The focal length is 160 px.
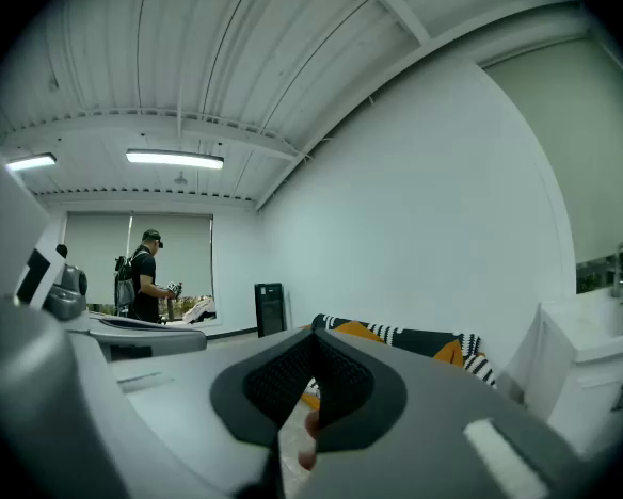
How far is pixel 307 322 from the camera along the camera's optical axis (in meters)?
1.97

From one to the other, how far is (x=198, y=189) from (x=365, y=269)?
303.6 cm

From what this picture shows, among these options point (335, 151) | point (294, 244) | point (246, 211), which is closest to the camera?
point (335, 151)

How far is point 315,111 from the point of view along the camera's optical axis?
1.40 meters

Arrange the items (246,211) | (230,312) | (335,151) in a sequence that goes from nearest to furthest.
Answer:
(335,151) → (230,312) → (246,211)

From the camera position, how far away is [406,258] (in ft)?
3.32

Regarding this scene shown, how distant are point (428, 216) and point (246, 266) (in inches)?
118.13

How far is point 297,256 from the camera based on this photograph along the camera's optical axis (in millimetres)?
2171

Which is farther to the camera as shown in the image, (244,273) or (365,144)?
(244,273)

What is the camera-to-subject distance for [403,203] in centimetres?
102.5

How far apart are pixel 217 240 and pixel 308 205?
2.00 metres

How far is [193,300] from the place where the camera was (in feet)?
8.24

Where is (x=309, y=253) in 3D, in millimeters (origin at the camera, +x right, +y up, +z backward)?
(-20, -45, -1943)

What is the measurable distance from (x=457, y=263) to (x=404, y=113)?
1.18 meters

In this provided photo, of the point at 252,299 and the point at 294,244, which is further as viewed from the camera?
the point at 252,299

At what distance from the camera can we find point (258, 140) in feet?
5.22

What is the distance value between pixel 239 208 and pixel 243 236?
59.4 centimetres

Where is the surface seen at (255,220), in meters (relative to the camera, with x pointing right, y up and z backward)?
(-1.186, 0.624, -3.292)

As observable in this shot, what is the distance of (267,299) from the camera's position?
7.485 feet

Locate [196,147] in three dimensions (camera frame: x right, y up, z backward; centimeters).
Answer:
(-144.8, 128.6, -159.5)

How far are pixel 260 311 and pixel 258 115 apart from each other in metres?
2.48

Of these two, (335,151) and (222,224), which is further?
(222,224)

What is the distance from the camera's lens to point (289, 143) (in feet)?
6.02
